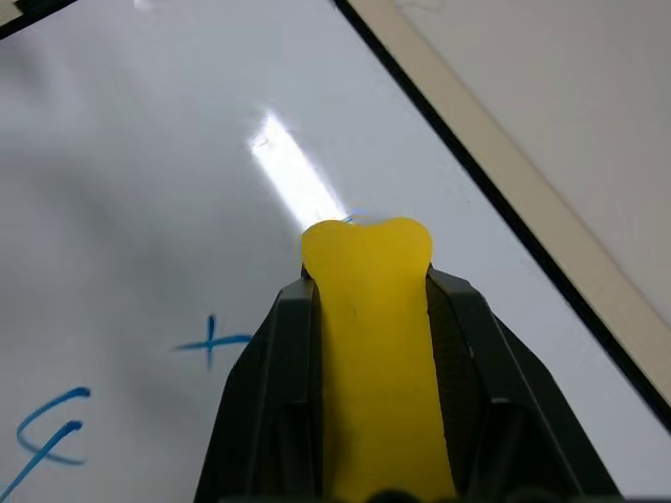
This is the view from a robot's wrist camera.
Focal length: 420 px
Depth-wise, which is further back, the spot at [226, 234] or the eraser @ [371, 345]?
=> Between the spot at [226, 234] and the eraser @ [371, 345], the object deeper in the scene is the spot at [226, 234].
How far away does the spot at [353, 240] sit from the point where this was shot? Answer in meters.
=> Along the camera's viewing axis, the spot at [353, 240] is 0.099 meters out.
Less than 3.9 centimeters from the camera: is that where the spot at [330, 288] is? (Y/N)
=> N.
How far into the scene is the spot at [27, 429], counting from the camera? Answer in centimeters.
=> The camera is separated from the spot at [27, 429] by 12.0 centimeters.
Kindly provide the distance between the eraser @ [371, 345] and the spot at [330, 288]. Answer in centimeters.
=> As the crow flies, the eraser @ [371, 345] to the spot at [330, 288] is 1.6 centimeters.
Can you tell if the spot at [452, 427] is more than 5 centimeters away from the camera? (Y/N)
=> Y.
